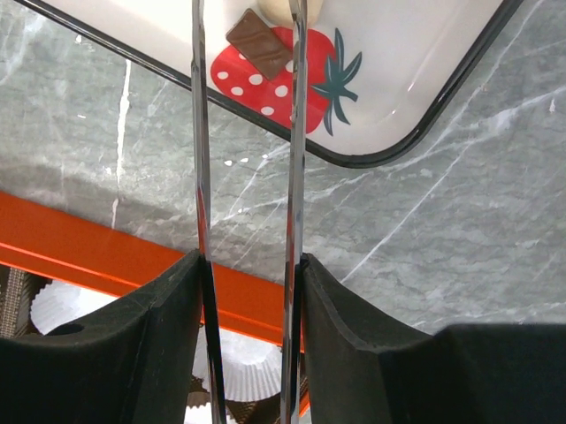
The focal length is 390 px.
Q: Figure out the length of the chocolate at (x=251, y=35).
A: 0.035 m
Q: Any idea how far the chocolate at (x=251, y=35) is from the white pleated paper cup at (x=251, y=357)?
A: 0.244 m
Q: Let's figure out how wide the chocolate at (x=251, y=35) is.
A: 0.021 m
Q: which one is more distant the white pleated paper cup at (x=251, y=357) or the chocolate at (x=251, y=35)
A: The white pleated paper cup
